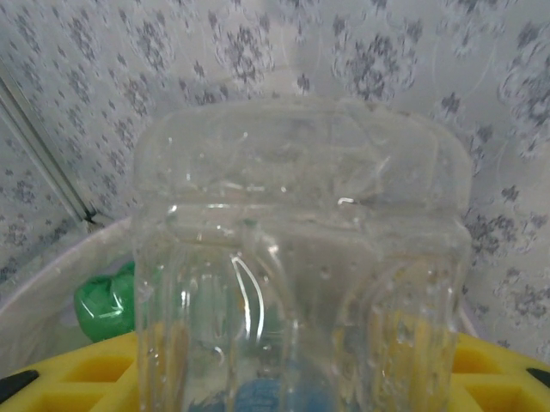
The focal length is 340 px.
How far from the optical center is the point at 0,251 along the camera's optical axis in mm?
628

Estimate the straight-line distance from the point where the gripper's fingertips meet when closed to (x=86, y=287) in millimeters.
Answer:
182

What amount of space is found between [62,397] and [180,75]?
1.140ft

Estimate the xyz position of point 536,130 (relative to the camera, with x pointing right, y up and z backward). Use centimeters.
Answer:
(17.2, 5.0, -22.0)

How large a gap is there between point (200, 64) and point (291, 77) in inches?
3.96

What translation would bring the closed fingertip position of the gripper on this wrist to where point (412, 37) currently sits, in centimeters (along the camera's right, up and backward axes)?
(9.0, 14.8, -12.8)

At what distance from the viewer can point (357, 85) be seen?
0.26m

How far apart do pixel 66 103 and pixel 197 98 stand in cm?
28.1

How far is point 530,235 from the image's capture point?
0.877 feet

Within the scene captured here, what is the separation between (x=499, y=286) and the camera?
0.32m

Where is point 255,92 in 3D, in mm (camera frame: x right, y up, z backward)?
(-19, 108, -316)

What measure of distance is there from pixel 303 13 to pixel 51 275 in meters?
0.25

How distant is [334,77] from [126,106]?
0.29 metres

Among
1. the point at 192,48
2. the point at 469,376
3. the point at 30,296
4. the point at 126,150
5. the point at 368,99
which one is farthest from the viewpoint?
the point at 126,150

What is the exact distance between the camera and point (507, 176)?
247 mm

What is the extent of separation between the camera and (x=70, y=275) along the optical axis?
216 millimetres

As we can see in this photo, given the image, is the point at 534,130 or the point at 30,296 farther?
the point at 534,130

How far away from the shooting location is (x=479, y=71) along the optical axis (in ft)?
0.71

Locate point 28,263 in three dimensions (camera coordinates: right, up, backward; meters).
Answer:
(-0.481, -0.110, -0.645)

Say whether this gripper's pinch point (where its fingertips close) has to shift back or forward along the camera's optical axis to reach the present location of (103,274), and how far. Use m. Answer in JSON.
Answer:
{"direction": "forward", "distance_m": 0.140}

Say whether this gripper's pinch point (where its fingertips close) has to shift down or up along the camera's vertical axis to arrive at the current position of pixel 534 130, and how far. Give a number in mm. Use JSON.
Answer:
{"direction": "up", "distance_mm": 86}

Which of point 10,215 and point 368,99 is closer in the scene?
point 368,99

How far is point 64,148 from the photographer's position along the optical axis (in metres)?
0.62

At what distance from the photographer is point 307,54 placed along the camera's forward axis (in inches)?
10.48

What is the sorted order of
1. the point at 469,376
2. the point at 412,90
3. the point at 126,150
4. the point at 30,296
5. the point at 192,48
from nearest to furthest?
the point at 469,376
the point at 30,296
the point at 412,90
the point at 192,48
the point at 126,150

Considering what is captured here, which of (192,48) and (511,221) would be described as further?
(192,48)

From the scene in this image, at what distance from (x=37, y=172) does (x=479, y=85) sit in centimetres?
73.3
